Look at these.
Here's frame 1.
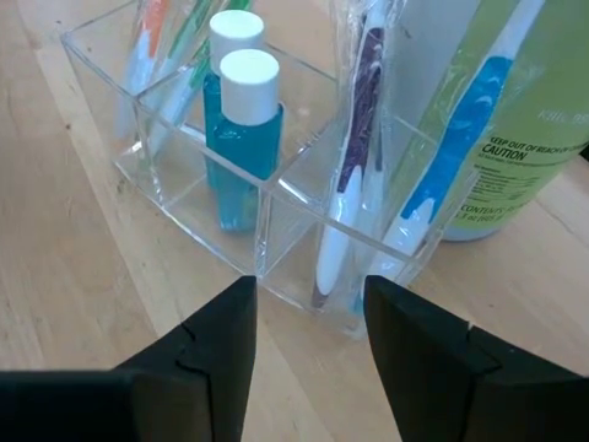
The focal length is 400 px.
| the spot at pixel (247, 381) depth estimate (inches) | 3.5 |
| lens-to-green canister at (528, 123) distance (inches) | 6.2 |
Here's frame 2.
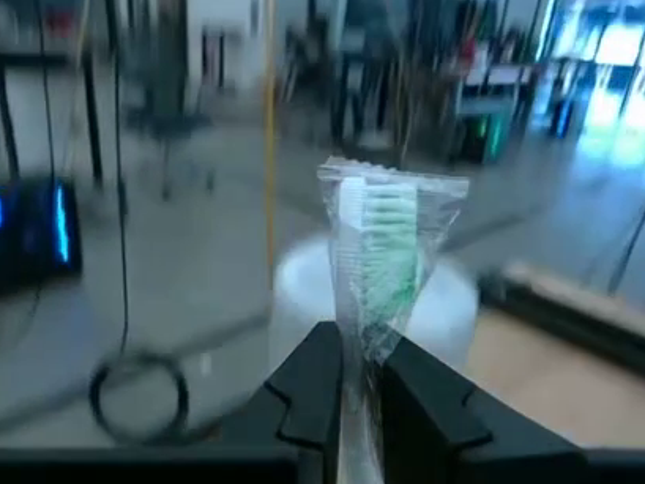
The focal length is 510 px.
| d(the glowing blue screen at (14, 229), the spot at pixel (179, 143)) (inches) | 61.9 |
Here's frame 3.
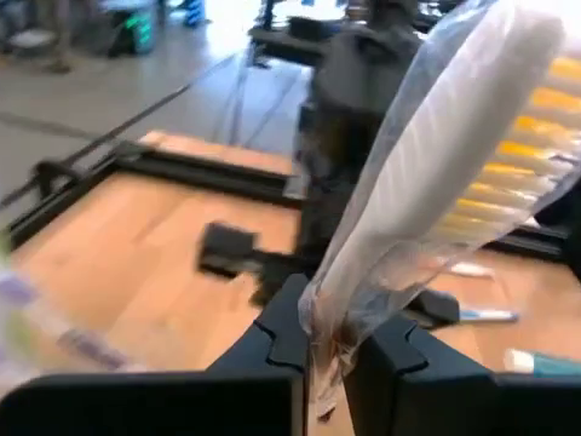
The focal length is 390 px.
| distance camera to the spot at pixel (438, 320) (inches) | 10.3 |
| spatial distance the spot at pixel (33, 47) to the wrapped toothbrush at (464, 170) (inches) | 171.9 |
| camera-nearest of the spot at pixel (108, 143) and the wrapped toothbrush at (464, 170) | wrapped toothbrush at (464, 170) |
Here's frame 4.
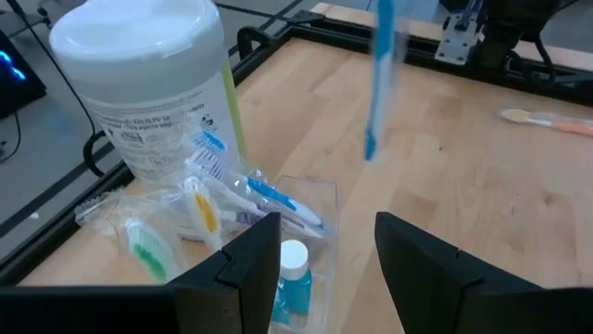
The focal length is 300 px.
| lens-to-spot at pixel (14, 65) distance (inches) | 70.6 |
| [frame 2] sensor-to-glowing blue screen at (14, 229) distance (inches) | 82.6 |
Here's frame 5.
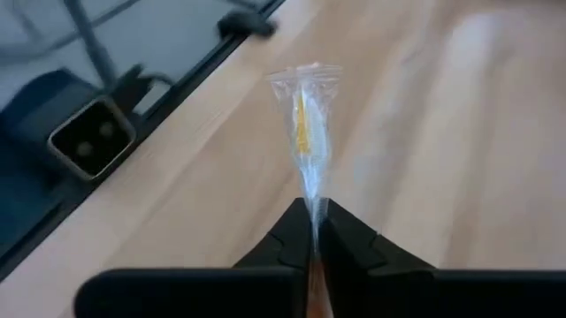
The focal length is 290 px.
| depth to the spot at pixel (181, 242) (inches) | 6.8 |
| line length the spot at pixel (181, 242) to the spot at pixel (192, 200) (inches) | 1.1 |
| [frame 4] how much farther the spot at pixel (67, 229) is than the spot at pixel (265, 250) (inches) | 9.8 |
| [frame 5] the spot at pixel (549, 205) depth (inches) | 7.5 |
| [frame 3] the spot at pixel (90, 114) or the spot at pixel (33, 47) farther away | spot at pixel (33, 47) |
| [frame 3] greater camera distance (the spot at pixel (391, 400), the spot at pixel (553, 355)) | spot at pixel (553, 355) |
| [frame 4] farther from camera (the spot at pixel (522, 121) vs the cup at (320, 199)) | spot at pixel (522, 121) |
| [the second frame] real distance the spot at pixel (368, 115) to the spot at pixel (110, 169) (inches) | 90.6 |
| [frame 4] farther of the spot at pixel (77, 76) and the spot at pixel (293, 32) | spot at pixel (293, 32) |
